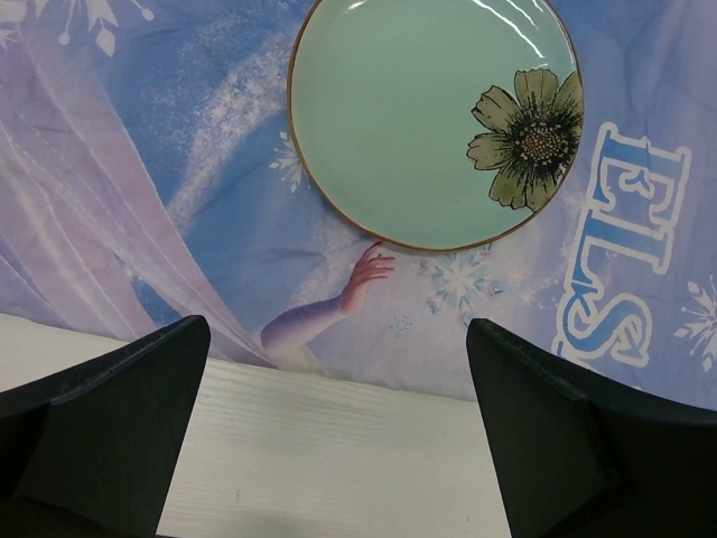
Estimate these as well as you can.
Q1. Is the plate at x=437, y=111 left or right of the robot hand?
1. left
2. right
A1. 2

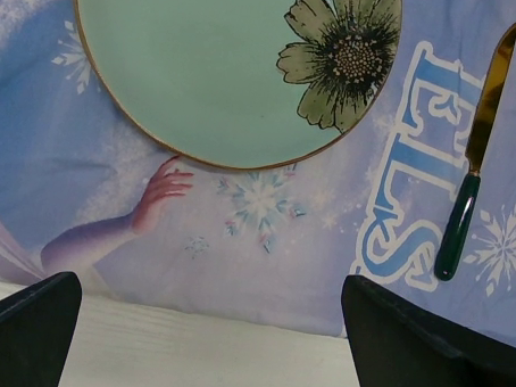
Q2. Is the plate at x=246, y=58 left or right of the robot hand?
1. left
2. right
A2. 2

